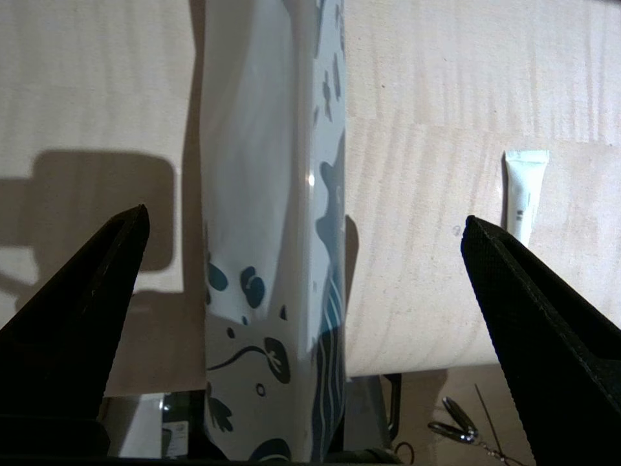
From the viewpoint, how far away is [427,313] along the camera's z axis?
0.211 metres

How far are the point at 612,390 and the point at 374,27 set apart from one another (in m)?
0.165

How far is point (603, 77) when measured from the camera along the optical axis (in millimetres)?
240

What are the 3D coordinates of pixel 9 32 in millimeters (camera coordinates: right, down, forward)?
(-104, -70, 137)

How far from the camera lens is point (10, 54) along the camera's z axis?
13.8 centimetres

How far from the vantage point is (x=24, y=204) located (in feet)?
0.469

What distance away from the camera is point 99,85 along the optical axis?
14.9cm

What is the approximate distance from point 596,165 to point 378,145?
13.5cm

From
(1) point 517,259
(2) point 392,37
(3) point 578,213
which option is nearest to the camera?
(1) point 517,259

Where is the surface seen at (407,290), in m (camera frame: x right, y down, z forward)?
(0.046, 0.028, 0.205)

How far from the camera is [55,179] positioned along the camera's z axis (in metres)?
0.146

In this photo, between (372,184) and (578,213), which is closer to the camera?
(372,184)

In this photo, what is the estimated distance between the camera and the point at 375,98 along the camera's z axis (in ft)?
0.627

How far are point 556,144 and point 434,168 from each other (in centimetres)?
7.7

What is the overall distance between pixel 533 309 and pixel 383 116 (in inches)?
4.87

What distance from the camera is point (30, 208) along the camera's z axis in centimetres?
14.4

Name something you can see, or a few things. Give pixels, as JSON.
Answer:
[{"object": "standing bag", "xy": [272, 195]}]

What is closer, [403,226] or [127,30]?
[127,30]
